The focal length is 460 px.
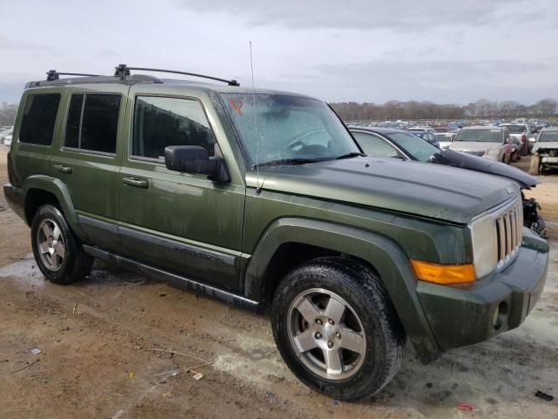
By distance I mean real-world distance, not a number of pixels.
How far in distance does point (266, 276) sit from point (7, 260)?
164 inches

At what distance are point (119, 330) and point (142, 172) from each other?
1332mm

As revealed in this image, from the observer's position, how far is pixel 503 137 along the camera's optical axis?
1604 cm

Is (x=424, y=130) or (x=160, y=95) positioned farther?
(x=424, y=130)

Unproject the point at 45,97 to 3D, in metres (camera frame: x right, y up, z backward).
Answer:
(-2.38, 1.14, -4.66)

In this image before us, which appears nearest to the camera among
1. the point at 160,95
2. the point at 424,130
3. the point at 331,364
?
the point at 331,364

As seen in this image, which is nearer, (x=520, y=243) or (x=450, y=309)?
(x=450, y=309)

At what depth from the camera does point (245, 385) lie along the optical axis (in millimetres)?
3034

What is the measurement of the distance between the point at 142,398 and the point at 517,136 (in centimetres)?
2314

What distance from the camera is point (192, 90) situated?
3407mm

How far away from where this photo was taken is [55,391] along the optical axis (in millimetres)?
2955

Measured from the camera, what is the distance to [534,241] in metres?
3.24

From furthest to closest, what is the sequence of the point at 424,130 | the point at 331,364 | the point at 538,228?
the point at 424,130 → the point at 538,228 → the point at 331,364

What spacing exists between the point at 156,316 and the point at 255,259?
4.99ft

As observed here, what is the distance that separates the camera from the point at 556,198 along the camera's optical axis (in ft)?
34.8

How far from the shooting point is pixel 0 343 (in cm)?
356

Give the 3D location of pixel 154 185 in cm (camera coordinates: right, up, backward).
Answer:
(-96, 18, -353)

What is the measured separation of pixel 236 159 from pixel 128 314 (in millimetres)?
1942

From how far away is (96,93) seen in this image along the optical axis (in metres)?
4.10

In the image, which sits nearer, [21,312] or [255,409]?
[255,409]

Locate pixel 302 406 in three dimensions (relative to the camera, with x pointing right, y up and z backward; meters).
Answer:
(0.15, -1.21, -2.82)

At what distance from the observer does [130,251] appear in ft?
12.8

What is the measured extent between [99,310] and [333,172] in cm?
259
